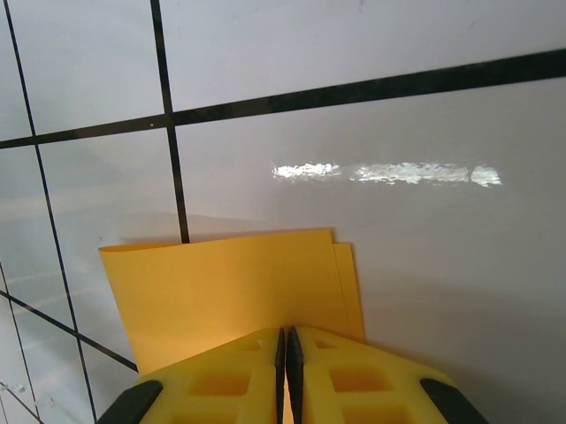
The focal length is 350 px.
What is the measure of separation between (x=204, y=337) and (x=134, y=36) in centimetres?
9.5

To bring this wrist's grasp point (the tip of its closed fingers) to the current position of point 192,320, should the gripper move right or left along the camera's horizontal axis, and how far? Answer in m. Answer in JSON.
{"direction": "left", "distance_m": 0.031}

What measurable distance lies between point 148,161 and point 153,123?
0.042ft

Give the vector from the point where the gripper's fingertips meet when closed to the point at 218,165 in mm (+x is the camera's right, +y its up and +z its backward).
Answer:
(-19, 48, -2)

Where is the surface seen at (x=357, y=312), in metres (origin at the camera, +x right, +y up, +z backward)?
(0.017, -0.022, -0.079)

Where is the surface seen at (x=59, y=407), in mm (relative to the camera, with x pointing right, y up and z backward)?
(-145, -125, -225)

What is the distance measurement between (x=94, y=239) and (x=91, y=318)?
0.045 m

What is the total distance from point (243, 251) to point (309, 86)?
0.044m

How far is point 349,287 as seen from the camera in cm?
7.9

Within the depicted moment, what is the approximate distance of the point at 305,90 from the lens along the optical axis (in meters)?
0.076

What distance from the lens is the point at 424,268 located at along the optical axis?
2.71 inches

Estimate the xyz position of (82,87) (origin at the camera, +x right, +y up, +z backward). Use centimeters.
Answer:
(-7.3, 4.7, -12.7)

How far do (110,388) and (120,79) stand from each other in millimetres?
145

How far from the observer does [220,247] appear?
0.318ft

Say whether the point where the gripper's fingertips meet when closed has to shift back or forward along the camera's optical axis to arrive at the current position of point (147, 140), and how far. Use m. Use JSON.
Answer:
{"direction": "forward", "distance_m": 0.018}

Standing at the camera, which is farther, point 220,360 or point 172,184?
point 172,184

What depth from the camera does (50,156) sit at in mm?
155

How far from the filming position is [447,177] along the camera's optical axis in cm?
6.3

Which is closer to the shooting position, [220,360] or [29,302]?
[220,360]

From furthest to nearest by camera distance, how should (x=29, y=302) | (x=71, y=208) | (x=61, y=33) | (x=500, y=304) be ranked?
(x=29, y=302) > (x=71, y=208) > (x=61, y=33) > (x=500, y=304)

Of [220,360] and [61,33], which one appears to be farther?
[61,33]

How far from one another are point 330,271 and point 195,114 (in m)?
0.056

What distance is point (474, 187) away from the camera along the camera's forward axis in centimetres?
6.1

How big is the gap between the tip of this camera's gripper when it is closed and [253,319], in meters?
0.012

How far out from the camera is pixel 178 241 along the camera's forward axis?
0.114 metres

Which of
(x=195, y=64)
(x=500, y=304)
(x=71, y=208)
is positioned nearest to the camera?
(x=500, y=304)

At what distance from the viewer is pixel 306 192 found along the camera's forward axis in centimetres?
8.1
